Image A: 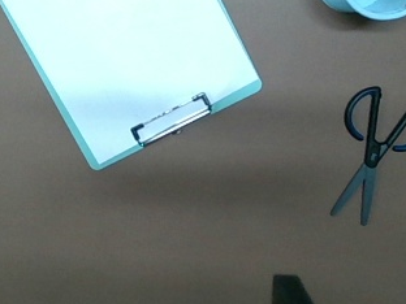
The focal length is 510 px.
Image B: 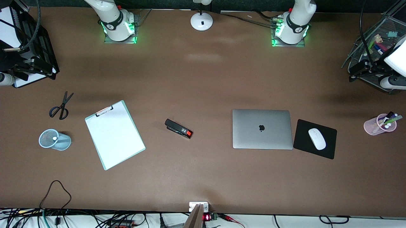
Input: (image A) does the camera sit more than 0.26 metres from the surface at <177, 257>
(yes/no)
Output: yes
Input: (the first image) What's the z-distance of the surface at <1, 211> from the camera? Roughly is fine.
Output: 0.60 metres
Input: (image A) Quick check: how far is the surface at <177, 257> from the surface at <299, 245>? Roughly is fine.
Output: 0.15 metres
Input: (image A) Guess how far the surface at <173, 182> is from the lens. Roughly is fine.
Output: 0.60 metres
